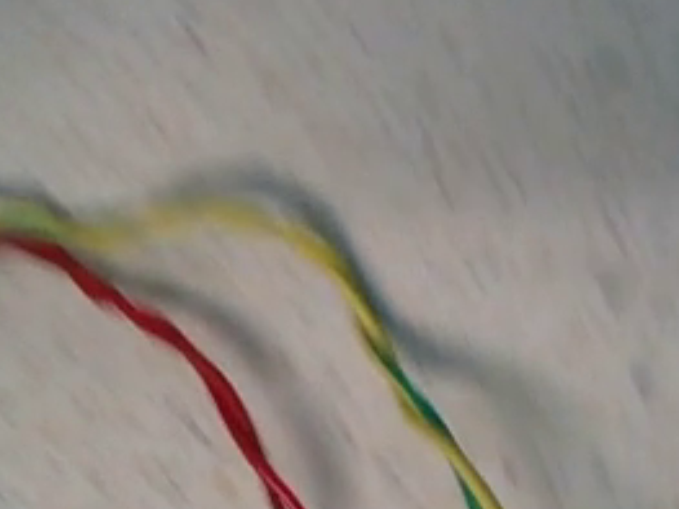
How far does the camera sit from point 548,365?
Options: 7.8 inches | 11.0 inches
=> 7.8 inches
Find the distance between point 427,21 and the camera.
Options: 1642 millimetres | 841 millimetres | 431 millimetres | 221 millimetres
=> 221 millimetres
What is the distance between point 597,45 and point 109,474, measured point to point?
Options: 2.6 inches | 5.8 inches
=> 5.8 inches
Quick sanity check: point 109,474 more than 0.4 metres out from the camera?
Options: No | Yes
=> No
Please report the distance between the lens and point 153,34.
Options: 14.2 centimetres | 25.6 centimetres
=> 25.6 centimetres
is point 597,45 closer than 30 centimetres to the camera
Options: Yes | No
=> Yes
